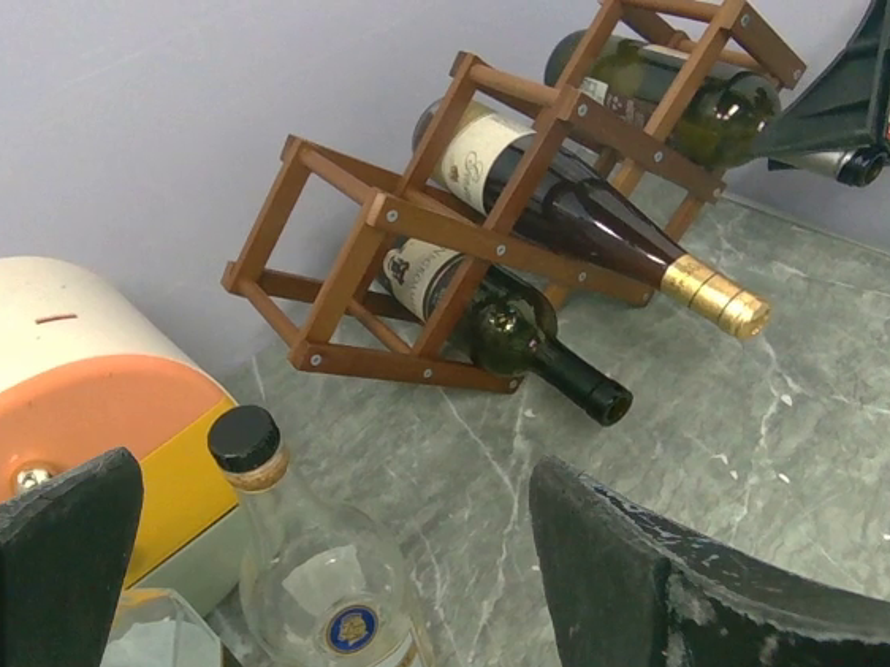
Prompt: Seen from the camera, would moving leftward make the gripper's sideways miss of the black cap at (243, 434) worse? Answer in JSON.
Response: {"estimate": "no"}

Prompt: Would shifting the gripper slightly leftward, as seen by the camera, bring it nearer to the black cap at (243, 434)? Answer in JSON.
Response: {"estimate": "yes"}

